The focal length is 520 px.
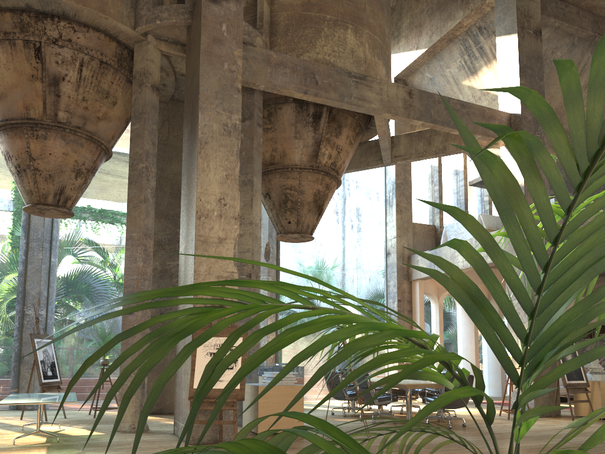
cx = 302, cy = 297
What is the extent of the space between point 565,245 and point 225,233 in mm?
6993

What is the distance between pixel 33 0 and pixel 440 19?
9.93 meters

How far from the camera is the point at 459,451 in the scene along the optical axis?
6.45 m

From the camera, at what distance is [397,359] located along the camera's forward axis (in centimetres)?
77

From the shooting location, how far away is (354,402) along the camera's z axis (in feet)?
35.8

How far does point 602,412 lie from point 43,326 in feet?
40.0

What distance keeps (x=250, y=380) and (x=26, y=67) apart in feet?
143

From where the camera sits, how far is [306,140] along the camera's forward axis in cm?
1014

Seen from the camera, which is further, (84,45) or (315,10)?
(315,10)

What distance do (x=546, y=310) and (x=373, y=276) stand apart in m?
58.0

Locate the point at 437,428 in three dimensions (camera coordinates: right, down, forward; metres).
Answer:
(0.16, 0.16, 0.62)

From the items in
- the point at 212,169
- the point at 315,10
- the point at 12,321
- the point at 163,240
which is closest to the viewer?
the point at 212,169

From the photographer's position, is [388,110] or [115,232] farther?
[115,232]

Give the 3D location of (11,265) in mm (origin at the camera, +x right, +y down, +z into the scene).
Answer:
(-20732, -2287, 36994)

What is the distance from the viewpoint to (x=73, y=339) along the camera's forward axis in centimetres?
3821

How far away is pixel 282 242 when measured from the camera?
55093 mm

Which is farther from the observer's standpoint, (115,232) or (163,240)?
(115,232)

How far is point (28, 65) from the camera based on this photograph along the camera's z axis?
26.6ft

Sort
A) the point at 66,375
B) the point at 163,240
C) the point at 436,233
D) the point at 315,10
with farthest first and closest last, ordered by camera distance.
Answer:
1. the point at 66,375
2. the point at 436,233
3. the point at 163,240
4. the point at 315,10

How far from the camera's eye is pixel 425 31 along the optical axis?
14044mm

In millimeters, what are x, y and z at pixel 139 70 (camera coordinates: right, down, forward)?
(-2686, -3738, 8569)

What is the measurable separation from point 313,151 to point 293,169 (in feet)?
1.69

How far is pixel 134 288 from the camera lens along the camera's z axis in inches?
320
